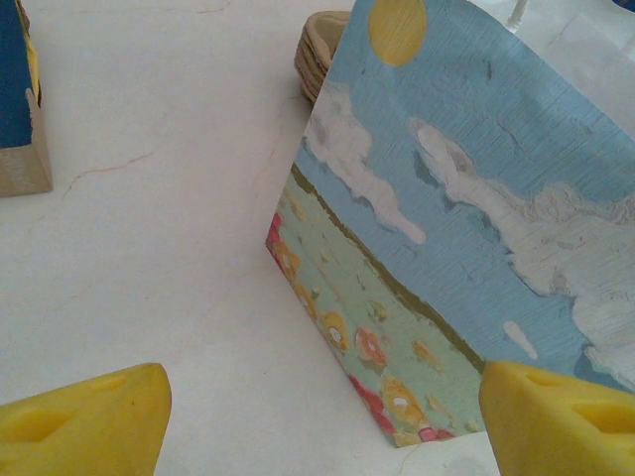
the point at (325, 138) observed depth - 0.231 metres
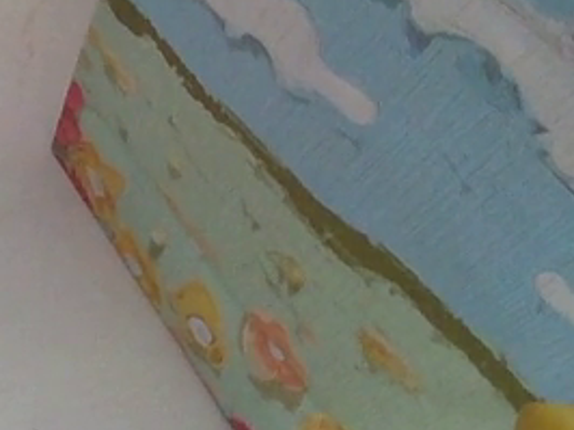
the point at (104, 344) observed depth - 0.349 metres
